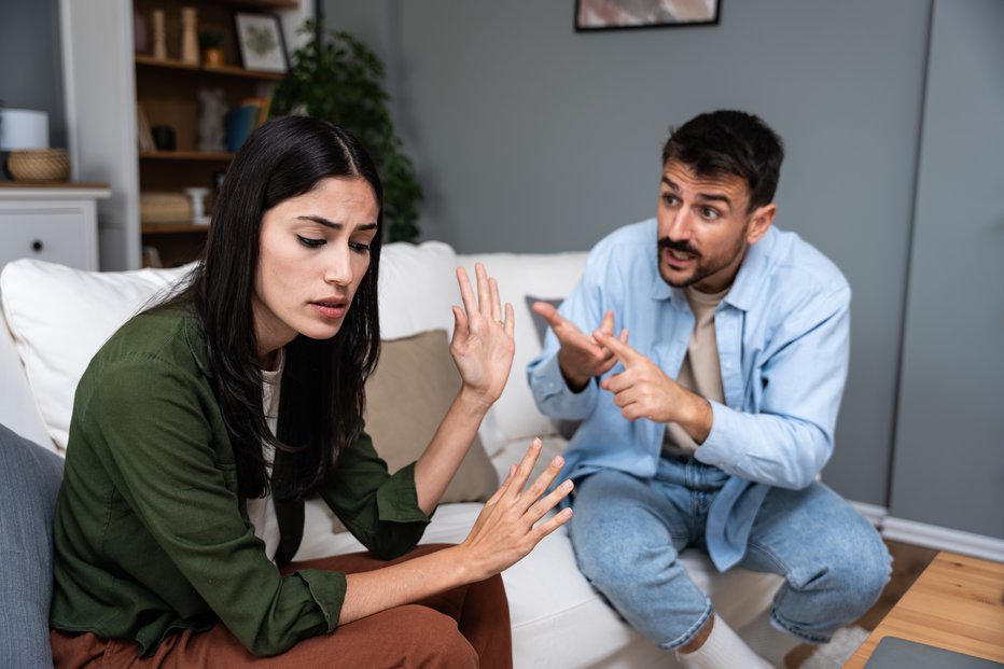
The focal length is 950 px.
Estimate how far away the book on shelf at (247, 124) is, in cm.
414.8
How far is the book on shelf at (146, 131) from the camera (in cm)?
379.3
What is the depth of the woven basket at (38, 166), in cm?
317.6
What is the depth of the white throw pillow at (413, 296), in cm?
213.9
